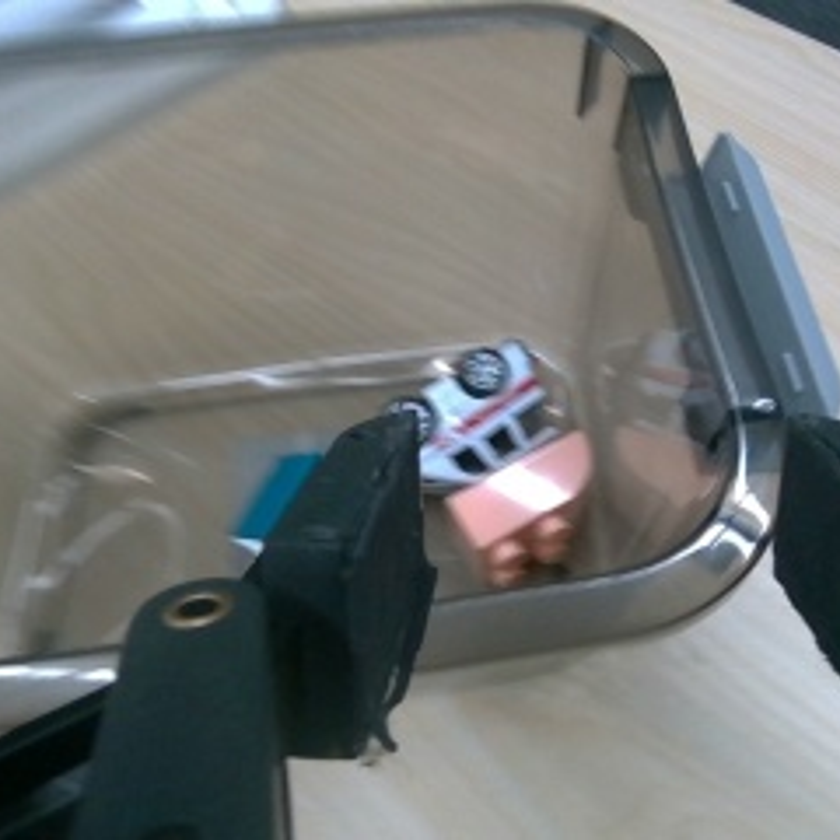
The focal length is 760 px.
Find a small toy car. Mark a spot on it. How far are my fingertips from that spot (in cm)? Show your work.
Where the fingertips would meet: at (594, 464), depth ~ 11.2 cm
Small toy car: at (481, 411), depth ~ 23.7 cm
Ahead = object depth - fingertip depth = 23.7 - 11.2 = 12.5 cm
Right of the fingertips ~ -2.5 cm
Down from the fingertips ~ -0.9 cm
Straight-line distance = sqrt(ahead**2 + right**2 + down**2) = sqrt(12.5**2 + (-2.5)**2 + (-0.9)**2) = 12.8 cm
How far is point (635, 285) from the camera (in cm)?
19.6
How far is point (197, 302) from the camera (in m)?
0.279
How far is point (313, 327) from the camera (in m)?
0.297
